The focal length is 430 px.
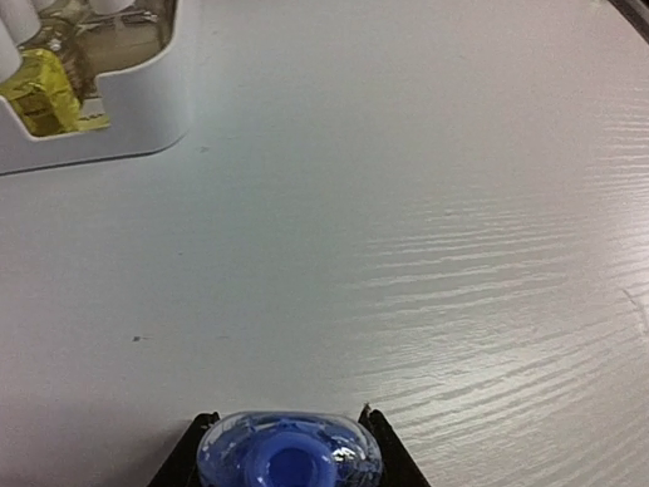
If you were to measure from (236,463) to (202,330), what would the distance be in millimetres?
53

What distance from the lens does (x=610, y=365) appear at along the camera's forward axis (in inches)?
4.55

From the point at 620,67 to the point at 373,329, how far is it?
8.59 inches

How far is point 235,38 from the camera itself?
0.170 metres

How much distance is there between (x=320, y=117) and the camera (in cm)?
15.1

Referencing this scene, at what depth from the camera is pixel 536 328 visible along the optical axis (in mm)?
120

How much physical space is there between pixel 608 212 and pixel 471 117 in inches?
2.66

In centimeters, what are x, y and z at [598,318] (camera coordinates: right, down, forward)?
(9.2, 2.6, 12.3)

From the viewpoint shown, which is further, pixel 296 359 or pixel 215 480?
pixel 296 359

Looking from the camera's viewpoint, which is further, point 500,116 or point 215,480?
point 500,116

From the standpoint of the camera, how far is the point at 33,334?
0.104 metres

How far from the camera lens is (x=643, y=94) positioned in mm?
186

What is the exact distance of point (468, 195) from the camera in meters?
0.140

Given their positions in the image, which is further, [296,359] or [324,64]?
[324,64]

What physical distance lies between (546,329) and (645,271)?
58mm

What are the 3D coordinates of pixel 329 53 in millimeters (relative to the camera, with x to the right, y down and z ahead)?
(3, -80, 169)

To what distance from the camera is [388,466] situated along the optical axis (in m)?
0.073

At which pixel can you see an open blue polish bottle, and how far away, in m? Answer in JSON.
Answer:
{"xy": [290, 473], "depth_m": 0.063}
